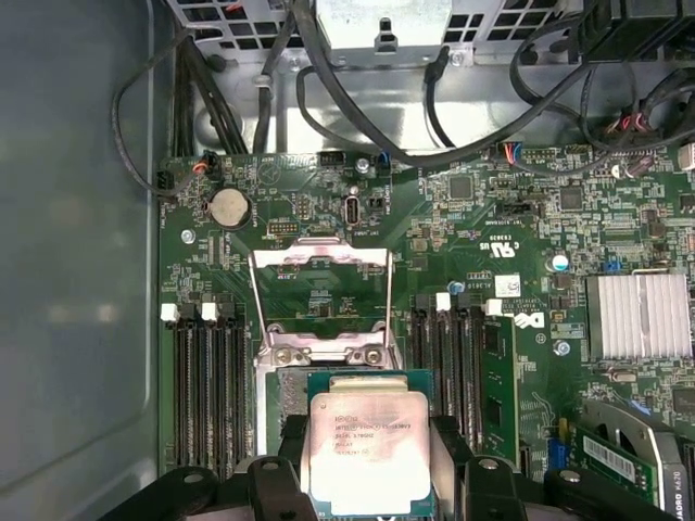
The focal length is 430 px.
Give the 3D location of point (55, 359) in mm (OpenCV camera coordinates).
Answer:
(-104, 34, 154)

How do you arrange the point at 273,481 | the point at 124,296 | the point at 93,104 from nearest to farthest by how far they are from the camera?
the point at 273,481 < the point at 93,104 < the point at 124,296

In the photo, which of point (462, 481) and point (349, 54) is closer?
point (462, 481)

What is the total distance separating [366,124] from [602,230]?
13.8 cm

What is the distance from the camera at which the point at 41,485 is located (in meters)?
0.15

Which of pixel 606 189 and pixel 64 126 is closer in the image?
pixel 64 126

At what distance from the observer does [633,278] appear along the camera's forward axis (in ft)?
0.70

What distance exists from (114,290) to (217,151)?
0.10m

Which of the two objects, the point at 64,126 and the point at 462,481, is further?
the point at 64,126

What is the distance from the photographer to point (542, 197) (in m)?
0.22

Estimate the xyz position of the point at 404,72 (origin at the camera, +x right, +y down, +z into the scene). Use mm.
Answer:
(34, -111, 247)

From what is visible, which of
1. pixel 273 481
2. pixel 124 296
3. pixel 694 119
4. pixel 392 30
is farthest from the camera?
pixel 694 119

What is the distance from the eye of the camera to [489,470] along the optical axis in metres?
0.11

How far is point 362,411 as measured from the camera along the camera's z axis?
6.14 inches

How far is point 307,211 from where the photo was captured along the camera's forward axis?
0.23m

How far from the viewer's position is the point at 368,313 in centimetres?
22.5

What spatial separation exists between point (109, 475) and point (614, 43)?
0.28 metres

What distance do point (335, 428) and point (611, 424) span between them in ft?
0.38

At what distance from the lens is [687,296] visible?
0.723ft

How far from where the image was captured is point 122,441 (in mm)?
195

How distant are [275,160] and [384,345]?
0.375 ft

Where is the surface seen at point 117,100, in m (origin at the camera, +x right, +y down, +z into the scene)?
(-0.103, -0.075, 0.194)

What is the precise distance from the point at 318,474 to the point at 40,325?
0.11 metres
